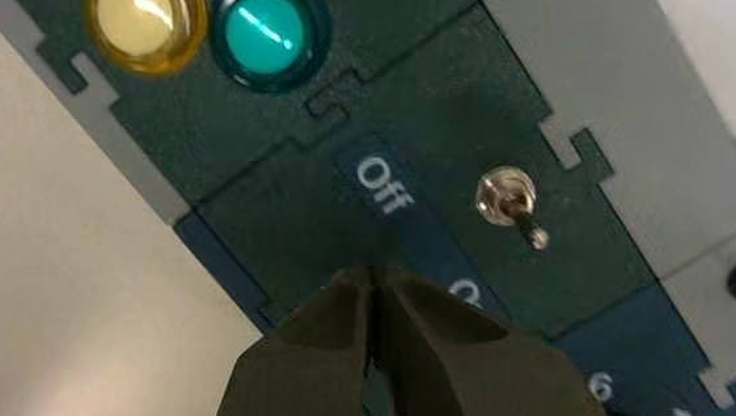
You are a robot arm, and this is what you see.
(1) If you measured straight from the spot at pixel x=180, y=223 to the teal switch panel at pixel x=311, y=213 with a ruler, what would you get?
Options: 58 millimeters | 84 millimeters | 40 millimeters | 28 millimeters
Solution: 40 millimeters
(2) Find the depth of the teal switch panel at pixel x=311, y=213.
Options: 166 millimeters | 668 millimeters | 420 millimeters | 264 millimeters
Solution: 166 millimeters
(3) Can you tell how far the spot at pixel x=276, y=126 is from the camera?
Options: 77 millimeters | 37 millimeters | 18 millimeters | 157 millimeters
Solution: 157 millimeters
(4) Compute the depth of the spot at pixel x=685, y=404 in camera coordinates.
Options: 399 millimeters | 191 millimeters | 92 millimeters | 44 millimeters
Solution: 191 millimeters
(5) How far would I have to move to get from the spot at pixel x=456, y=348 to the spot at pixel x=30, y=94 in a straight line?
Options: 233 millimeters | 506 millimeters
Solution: 233 millimeters
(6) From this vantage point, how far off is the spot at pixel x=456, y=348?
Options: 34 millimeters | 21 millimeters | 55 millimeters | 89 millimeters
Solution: 89 millimeters
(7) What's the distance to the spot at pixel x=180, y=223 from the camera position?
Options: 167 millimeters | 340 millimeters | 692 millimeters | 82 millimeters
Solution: 167 millimeters
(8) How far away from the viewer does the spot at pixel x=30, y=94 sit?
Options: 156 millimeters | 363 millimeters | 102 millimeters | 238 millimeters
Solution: 238 millimeters
